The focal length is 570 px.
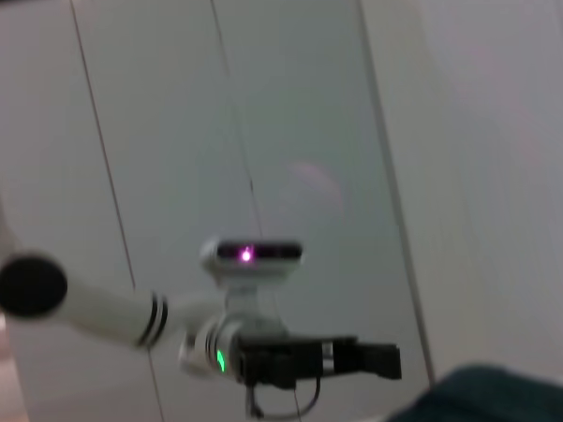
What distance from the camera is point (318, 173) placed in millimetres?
1549

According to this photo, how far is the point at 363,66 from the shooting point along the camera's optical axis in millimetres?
1546

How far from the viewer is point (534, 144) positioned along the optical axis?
0.771 meters

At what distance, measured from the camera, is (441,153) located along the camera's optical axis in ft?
3.502

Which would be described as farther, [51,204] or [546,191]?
[51,204]

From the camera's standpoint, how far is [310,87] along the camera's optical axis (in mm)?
1548

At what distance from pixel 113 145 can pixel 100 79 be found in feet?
0.600

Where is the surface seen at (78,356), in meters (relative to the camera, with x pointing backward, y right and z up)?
(-1.563, -0.554, -0.396)

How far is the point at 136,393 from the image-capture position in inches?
61.50

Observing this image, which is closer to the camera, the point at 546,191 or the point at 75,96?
the point at 546,191

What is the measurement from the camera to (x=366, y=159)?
1532 millimetres

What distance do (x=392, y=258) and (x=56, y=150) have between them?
956 mm

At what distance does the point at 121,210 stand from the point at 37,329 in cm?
39.7

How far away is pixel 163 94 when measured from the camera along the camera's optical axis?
156.1 centimetres

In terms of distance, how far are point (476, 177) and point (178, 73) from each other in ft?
3.007

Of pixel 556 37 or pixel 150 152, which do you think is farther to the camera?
pixel 150 152

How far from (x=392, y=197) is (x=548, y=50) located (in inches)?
31.85

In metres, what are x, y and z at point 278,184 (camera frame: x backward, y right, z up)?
(-1.558, -0.008, 0.072)

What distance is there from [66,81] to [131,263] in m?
0.524

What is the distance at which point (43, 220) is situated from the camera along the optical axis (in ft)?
5.127

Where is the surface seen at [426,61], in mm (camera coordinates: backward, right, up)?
(-1046, 267, 275)
